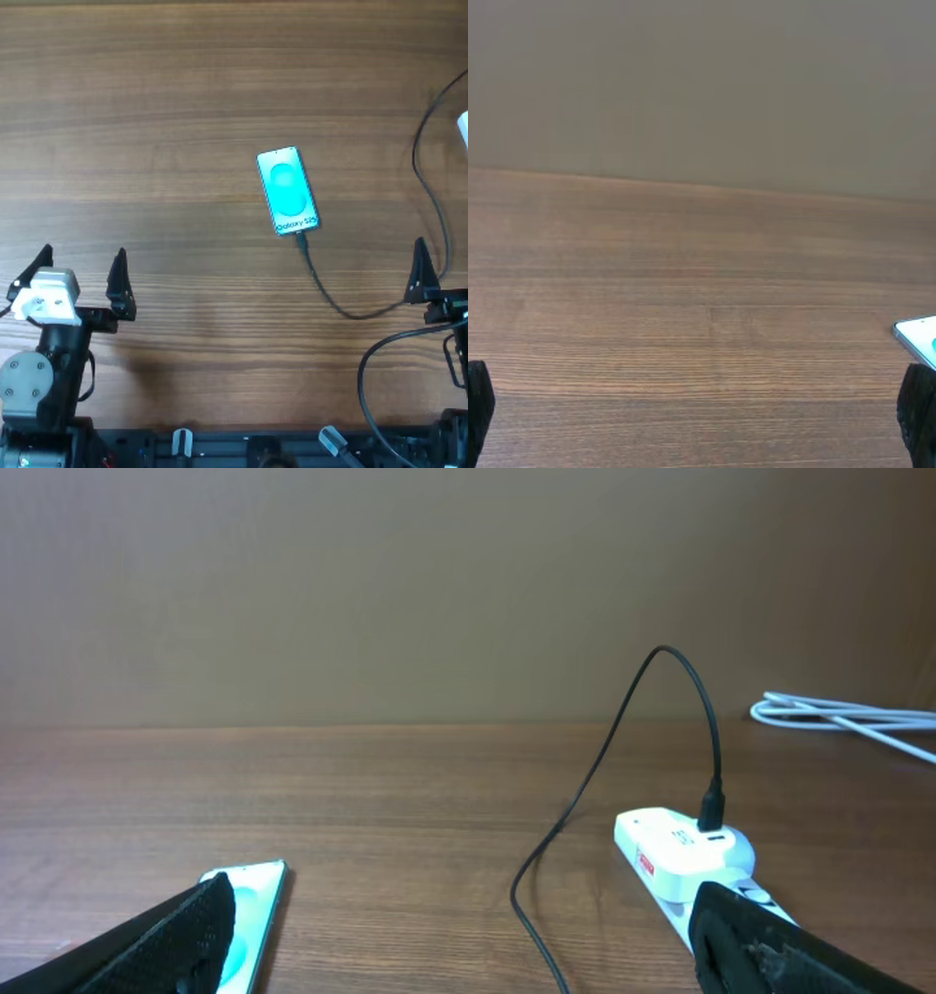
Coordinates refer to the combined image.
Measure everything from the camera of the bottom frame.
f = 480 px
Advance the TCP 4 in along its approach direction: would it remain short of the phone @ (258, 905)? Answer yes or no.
Yes

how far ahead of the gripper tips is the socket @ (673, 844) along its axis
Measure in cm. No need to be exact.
Roughly 18 cm

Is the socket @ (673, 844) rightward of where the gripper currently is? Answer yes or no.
Yes

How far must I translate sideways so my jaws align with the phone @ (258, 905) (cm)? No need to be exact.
15 cm left

